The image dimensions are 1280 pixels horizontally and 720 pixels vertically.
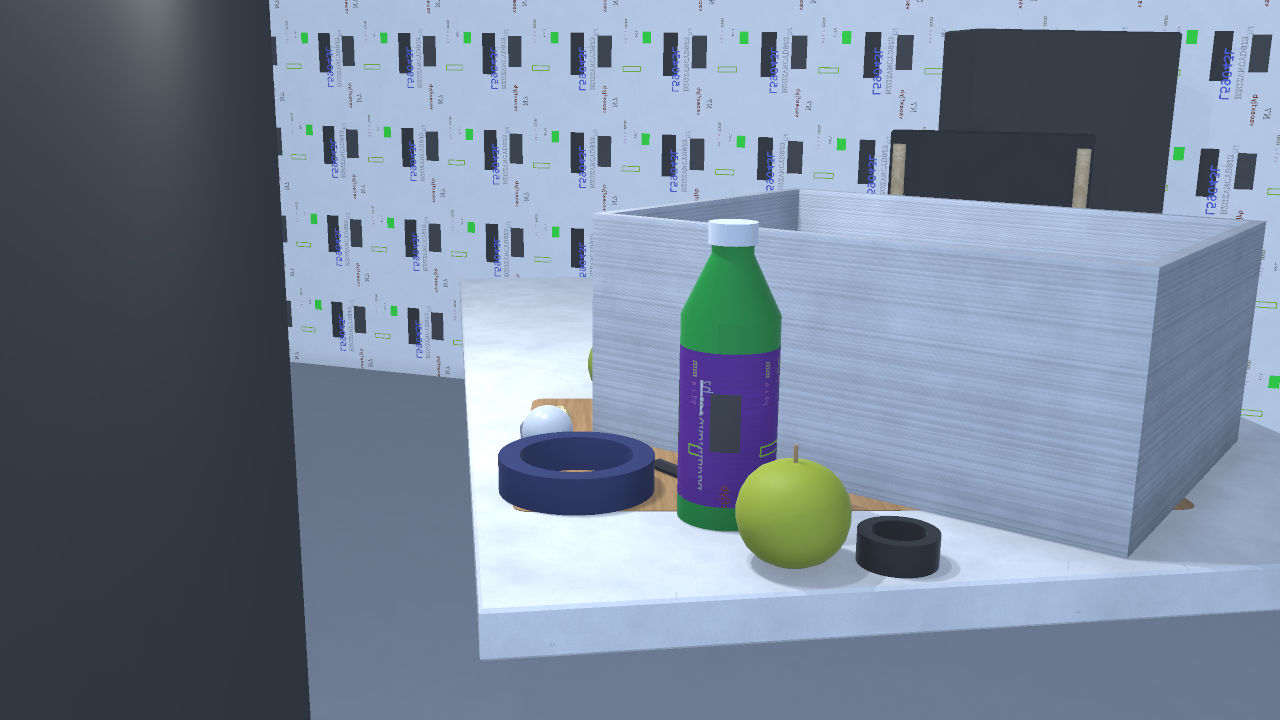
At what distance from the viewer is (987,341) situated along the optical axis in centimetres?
71.5

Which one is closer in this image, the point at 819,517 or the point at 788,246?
the point at 819,517

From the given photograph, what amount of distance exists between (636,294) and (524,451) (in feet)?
0.49

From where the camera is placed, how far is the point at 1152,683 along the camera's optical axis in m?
1.94

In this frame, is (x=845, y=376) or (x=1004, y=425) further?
(x=845, y=376)

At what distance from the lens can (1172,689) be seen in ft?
6.29

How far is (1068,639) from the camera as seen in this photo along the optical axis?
2.08 meters

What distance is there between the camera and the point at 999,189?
254.9 centimetres

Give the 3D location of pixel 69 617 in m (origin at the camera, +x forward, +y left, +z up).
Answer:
(0.688, 0.331, -0.149)

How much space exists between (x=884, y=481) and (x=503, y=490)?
248 mm

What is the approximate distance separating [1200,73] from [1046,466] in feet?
8.75

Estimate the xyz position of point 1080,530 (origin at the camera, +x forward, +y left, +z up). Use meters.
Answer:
(0.700, -0.260, -0.101)

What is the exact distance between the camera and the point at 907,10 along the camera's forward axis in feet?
10.40

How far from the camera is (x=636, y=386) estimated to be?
34.90 inches

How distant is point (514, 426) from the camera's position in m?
0.94

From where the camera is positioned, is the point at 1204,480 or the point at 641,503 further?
the point at 1204,480

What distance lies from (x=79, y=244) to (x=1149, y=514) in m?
0.67
